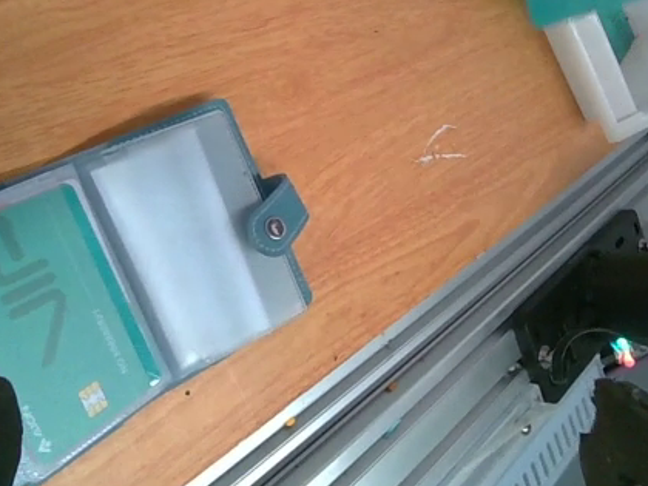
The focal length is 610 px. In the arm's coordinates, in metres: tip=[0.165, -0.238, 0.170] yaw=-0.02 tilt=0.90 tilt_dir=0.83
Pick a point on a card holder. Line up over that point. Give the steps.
Card holder: at (93, 280)
Spot straight below the gripper: (32, 353)
Gap right in the image ≈ 0.019 m
Gap up in the image ≈ 0.026 m
Image right, in the arm's axes = (cos(yaw), sin(yaw)) = (cos(-0.02), sin(-0.02)) = (1.000, -0.020)
Image up, in the arm's axes = (-sin(yaw), cos(yaw)) = (0.020, 1.000)
Move = gap right × image right + gap up × image up = 0.019 × (1.000, -0.020) + 0.026 × (0.020, 1.000) = (0.020, 0.026) m
New position = tip + move = (0.165, -0.238) + (0.020, 0.026) = (0.185, -0.212) m
Distance to move = √(0.020² + 0.026²) = 0.033 m
Lined up to begin with (within 0.02 m)? 0.033 ≥ 0.02, so no
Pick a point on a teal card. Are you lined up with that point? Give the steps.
Teal card: at (25, 269)
Spot straight below the gripper: (32, 353)
Gap right in the image ≈ -0.005 m
Gap up in the image ≈ 0.029 m
Image right, in the arm's axes = (cos(yaw), sin(yaw)) = (cos(-0.02), sin(-0.02)) = (1.000, -0.020)
Image up, in the arm's axes = (-sin(yaw), cos(yaw)) = (0.020, 1.000)
Move = gap right × image right + gap up × image up = -0.005 × (1.000, -0.020) + 0.029 × (0.020, 1.000) = (-0.004, 0.029) m
New position = tip + move = (0.165, -0.238) + (-0.004, 0.029) = (0.161, -0.209) m
Distance to move = √((-0.004)² + 0.029²) = 0.029 m
Lined up (within 0.02 m)? 0.029 ≥ 0.02, so no
